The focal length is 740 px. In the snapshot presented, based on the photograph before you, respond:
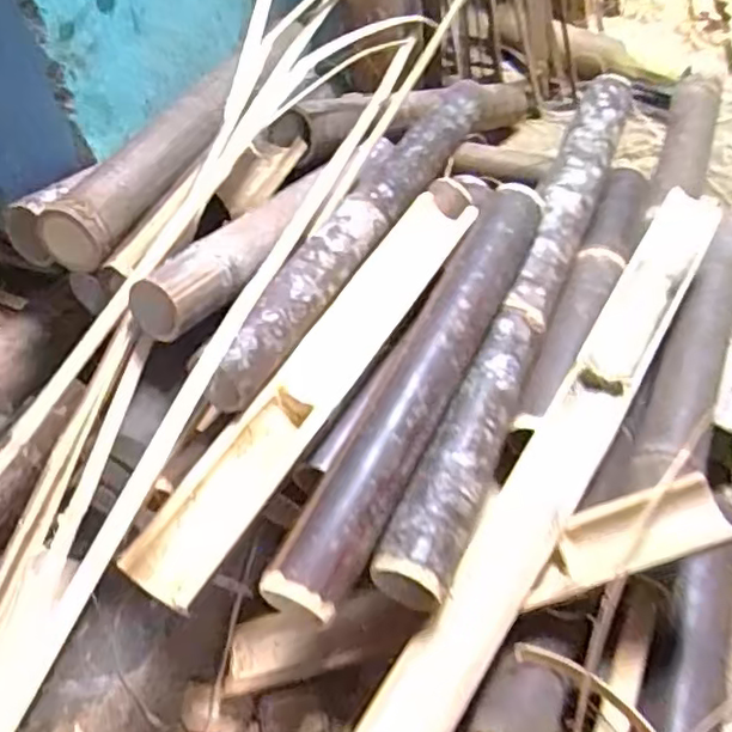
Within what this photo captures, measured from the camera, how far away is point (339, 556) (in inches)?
21.13

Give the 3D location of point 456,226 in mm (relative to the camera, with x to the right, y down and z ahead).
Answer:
(96, -148, 784)

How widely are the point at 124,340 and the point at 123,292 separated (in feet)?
0.152

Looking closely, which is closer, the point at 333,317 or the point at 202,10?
the point at 333,317

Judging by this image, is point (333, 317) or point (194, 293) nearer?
point (194, 293)

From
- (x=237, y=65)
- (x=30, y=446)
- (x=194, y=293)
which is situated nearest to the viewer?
(x=194, y=293)

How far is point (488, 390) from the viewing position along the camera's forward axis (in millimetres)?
659

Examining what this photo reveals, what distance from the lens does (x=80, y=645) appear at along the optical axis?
0.718 meters

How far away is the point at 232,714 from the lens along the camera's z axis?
25.83 inches

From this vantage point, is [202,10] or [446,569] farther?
[202,10]

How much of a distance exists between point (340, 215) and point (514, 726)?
1.576 feet

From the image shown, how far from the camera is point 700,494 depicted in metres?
0.573

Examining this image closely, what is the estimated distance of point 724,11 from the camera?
1274 millimetres

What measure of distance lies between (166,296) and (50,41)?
0.995 feet

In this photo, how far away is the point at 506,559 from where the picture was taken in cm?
60.4

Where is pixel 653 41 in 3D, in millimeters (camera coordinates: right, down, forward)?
(514, -580, 1322)

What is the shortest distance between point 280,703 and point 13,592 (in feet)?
0.809

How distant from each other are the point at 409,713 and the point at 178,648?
262 millimetres

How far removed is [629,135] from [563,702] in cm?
89.7

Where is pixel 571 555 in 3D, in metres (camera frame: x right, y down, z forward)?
(0.165, 0.153, 0.596)

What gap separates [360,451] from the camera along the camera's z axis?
0.575m

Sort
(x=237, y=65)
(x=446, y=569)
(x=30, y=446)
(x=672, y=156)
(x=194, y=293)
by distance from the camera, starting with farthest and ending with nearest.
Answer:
(x=672, y=156), (x=237, y=65), (x=30, y=446), (x=194, y=293), (x=446, y=569)

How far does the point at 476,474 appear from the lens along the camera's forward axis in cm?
61.0
